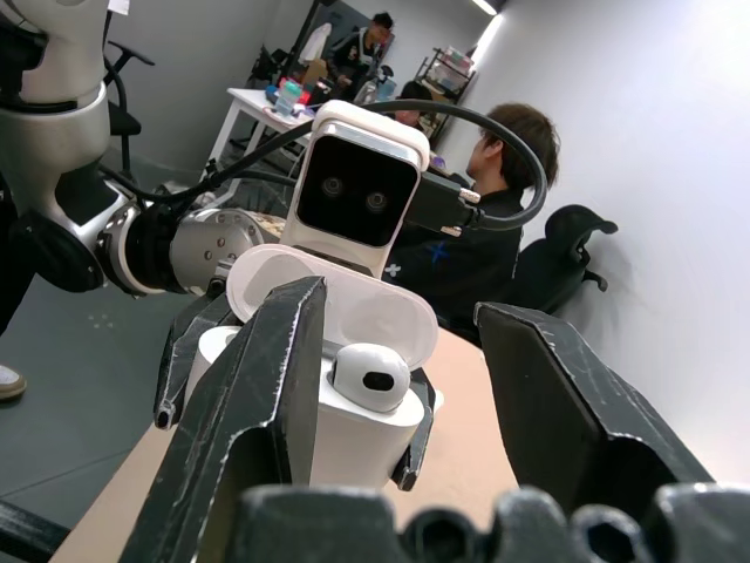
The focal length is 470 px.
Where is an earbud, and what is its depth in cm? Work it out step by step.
Pixel: (370, 375)
Endpoints: (335, 357), (405, 392)
Apparent size = sqrt((405 - 335)^2 + (392 - 357)^2) = 78 px
Real size: about 1.8 cm
Distance = focal length * real size / apparent size = 470 * 1.8 / 78 = 10.8 cm
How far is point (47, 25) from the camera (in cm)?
20.4
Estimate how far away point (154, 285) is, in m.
0.30
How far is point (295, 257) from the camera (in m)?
0.12
